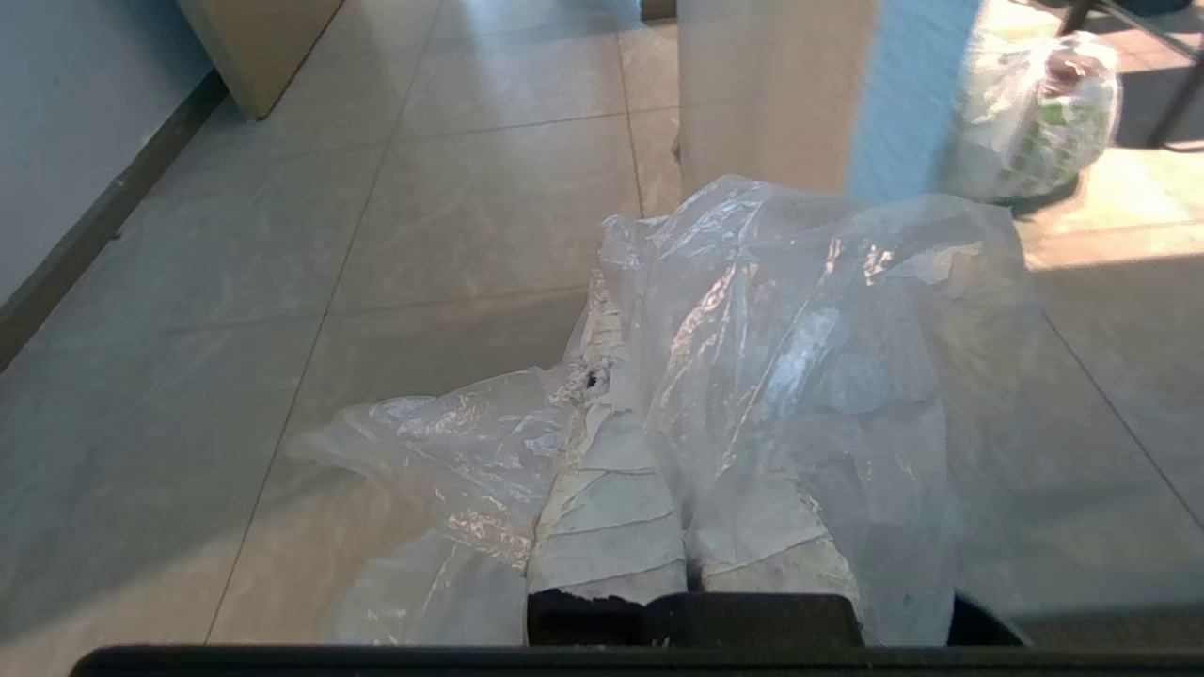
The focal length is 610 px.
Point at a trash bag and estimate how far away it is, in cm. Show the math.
Location: (1042, 83)
Edges: (1021, 196), (1052, 38)
Size in pixels = sqrt((1052 - 1021)^2 + (196 - 38)^2) = 161 px
Actual size: about 26.6 cm
Depth = focal length * actual size / size in pixels = 610 * 26.6 / 161 = 100.8 cm
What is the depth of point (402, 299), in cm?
113.9
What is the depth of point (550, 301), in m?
1.091
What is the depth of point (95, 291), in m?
1.260
